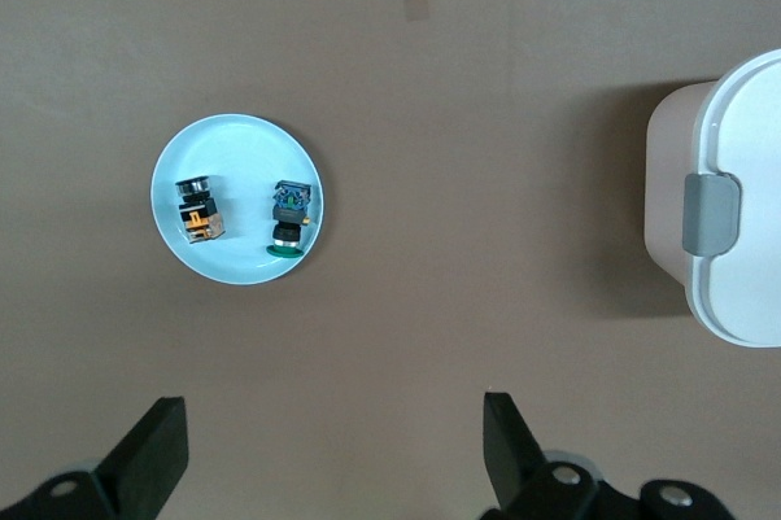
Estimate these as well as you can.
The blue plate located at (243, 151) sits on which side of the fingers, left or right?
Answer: Left
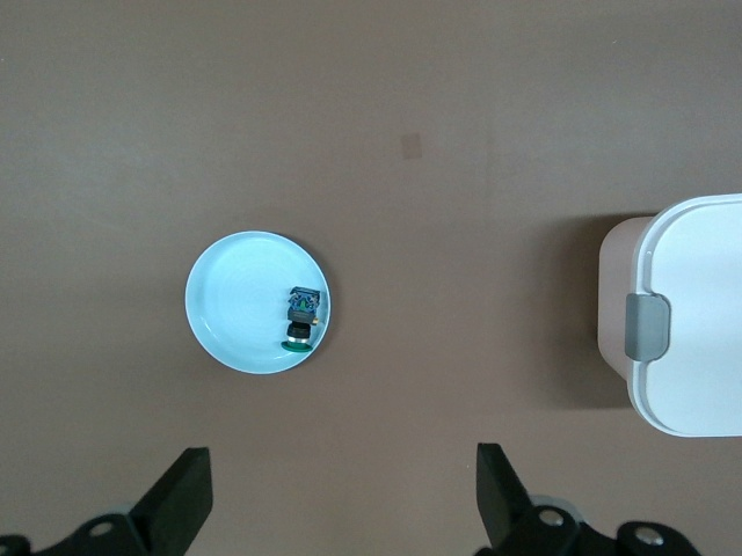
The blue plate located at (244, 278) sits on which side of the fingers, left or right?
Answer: Left
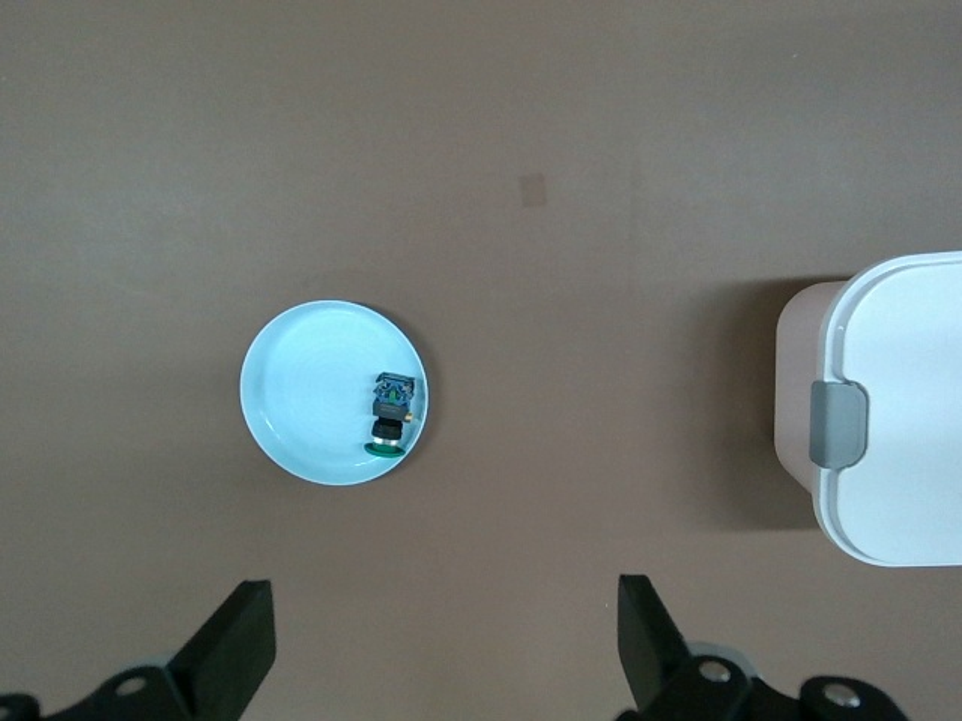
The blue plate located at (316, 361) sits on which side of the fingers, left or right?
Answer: Left
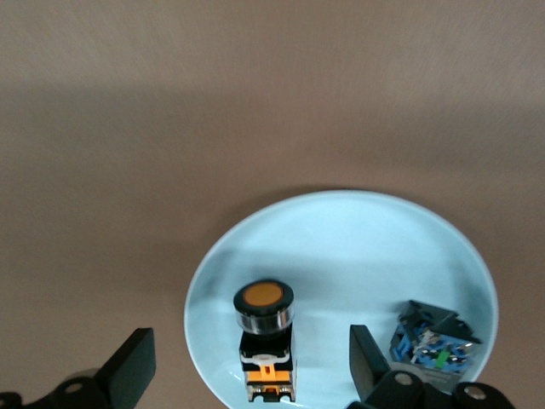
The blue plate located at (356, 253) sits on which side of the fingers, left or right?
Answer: Right
